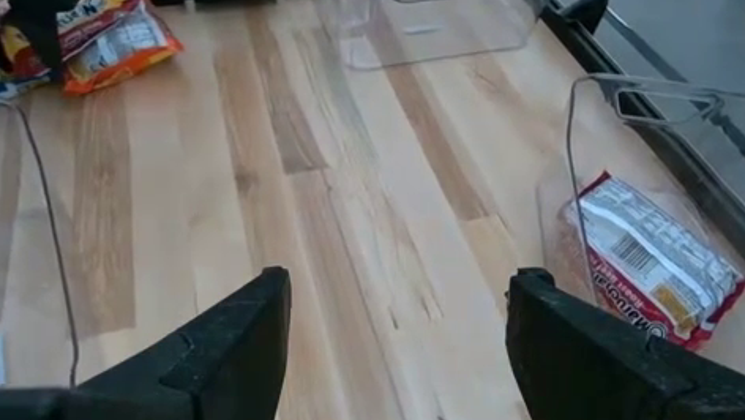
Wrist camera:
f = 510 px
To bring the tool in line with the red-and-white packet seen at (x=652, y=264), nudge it right.
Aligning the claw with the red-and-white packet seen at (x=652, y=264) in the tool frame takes 20 centimeters right and 11 centimeters down.
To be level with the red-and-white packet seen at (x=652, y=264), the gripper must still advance 22 centimeters.
